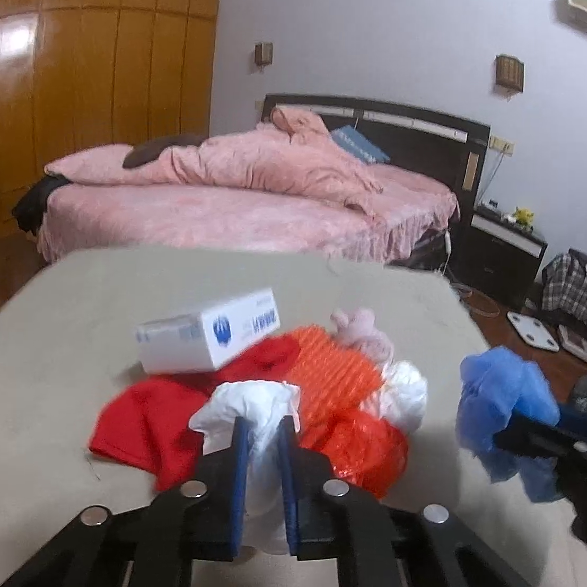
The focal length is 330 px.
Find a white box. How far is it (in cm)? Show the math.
Pixel: (210, 331)
Edge pixels: (201, 310), (218, 368)
Size in the image = √((218 - 201)² + (368 - 310)²) = 60 px
Real size ≈ 3.3 cm
Distance from the camera = focal length · real size / size in the image = 330 · 3.3 / 60 = 18.1 cm
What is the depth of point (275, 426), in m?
0.121
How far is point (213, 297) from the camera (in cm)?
33.8
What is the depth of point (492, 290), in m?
1.548
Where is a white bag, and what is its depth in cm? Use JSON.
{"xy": [247, 405], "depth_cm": 12.7}
